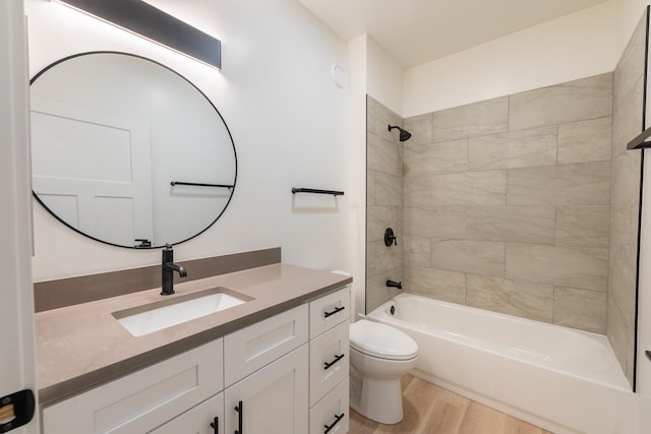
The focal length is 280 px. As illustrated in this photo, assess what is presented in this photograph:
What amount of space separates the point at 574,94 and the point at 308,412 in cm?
264

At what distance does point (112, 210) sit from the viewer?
1089 mm

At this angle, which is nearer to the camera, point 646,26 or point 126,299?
point 126,299

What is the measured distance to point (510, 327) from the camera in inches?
86.9

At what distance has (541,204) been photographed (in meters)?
2.11

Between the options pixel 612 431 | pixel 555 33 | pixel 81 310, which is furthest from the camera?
pixel 555 33

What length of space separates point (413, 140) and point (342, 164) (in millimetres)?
931

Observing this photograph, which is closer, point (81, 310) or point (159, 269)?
point (81, 310)

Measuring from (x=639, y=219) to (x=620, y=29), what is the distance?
1.28 meters

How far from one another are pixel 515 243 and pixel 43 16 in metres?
2.94

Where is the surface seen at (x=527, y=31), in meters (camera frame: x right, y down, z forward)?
(1.55, -1.43, 2.12)

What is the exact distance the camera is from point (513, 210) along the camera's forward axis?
223cm

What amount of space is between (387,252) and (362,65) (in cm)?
160

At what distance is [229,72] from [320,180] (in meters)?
0.90

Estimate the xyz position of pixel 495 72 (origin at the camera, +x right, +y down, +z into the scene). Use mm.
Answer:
(1405, -1191, 2277)

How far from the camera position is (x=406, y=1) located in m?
1.84

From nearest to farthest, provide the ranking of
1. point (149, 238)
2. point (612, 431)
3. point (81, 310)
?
1. point (81, 310)
2. point (149, 238)
3. point (612, 431)

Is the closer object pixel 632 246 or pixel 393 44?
pixel 632 246

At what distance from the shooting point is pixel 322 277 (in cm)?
135

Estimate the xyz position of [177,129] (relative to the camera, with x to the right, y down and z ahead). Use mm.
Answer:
(-689, -407, 1285)

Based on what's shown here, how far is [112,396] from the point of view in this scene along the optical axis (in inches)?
24.7

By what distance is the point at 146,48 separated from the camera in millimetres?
1173

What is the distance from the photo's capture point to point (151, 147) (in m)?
1.20
